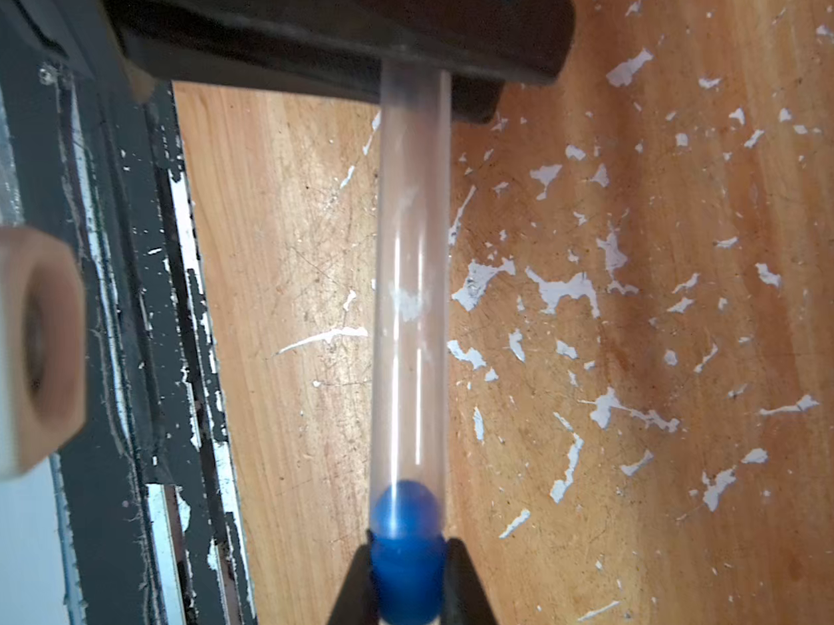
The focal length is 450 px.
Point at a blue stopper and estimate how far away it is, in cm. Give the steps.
Location: (409, 560)
Edges: (370, 554), (445, 554)
Span in the image = 445 - 370 = 75 px
Physical span ~ 1.4 cm
Depth = focal length * physical span / span in the image = 450 * 1.4 / 75 = 8.4 cm
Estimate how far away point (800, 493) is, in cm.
18.8
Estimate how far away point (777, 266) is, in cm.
18.8
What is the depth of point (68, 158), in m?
0.265
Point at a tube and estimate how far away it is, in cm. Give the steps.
Location: (414, 457)
Edges: (373, 343), (445, 345)
Span in the image = sqrt((445 - 373)**2 + (345 - 343)**2) = 72 px
Physical span ~ 1.5 cm
Depth = focal length * physical span / span in the image = 450 * 1.5 / 72 = 9.4 cm
